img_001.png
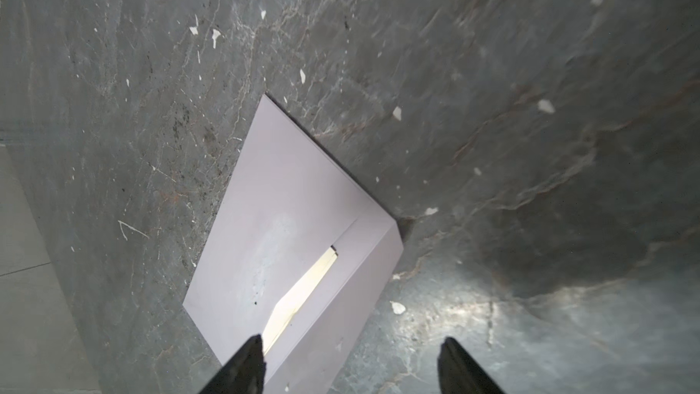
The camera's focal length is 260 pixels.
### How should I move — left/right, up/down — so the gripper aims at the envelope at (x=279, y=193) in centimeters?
About 4.6 centimeters to the left and 1.5 centimeters up.

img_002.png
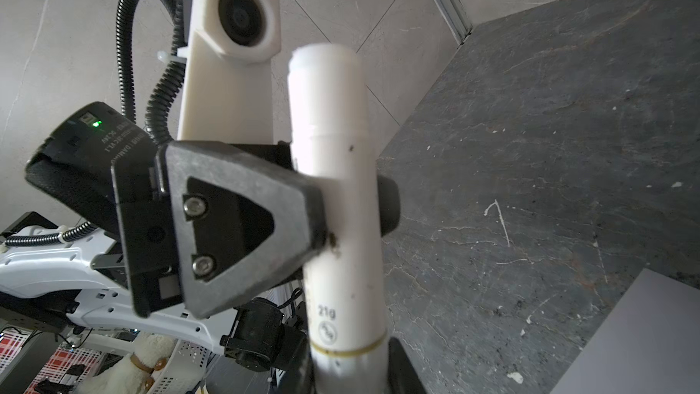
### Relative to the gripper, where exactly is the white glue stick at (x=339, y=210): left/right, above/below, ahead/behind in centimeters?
I'd say 0.2 centimeters to the left, 5.6 centimeters up and 0.3 centimeters back.

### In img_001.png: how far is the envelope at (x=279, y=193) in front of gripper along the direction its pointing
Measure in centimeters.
9.3 centimeters.

